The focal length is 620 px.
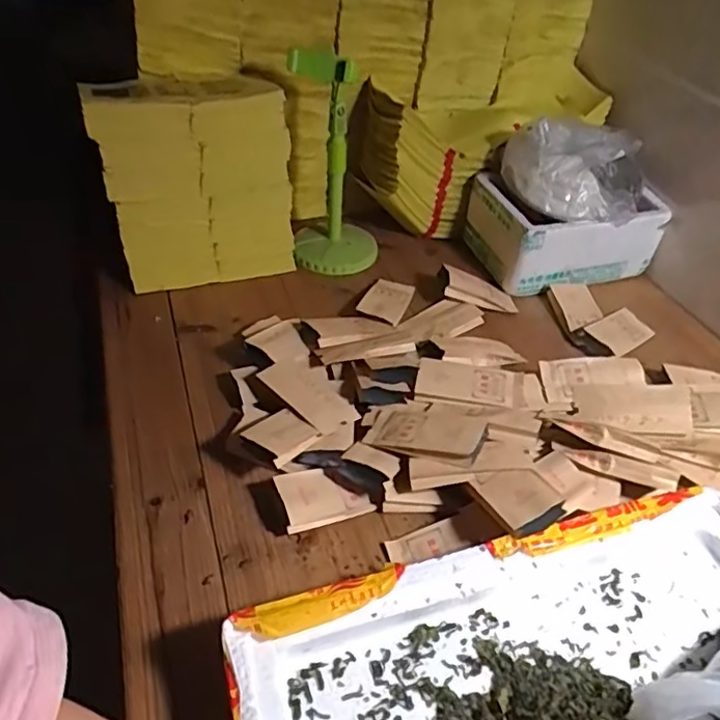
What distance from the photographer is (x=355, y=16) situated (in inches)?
34.08

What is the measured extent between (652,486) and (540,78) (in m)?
0.727

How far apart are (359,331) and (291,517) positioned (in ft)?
0.883

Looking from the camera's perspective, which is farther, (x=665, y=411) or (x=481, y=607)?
(x=665, y=411)

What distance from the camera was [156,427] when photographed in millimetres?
632

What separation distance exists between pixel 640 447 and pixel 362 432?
0.262 meters

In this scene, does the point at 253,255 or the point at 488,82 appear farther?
the point at 488,82

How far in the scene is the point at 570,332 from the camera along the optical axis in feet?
2.635

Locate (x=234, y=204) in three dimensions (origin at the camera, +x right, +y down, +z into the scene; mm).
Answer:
(-162, -201, 806)

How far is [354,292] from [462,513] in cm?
37.5

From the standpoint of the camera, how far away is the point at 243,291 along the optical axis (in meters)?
0.845

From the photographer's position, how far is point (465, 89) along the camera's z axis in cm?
98.9

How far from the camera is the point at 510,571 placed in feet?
1.657

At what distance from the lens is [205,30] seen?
778 millimetres

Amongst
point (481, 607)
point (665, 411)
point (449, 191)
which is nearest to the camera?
point (481, 607)

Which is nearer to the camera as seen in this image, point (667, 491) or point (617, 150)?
point (667, 491)

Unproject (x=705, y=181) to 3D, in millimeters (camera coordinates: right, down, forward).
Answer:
(457, -236, 821)

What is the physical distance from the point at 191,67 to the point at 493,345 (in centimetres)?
54.8

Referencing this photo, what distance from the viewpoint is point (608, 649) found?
1.581ft

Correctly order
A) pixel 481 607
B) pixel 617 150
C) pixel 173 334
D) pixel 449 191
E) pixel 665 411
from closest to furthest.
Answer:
pixel 481 607 → pixel 665 411 → pixel 173 334 → pixel 617 150 → pixel 449 191

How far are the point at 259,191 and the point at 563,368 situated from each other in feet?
1.436

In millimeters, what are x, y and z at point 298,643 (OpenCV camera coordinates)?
(-45, 206, 452)

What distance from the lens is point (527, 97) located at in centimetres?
102.7
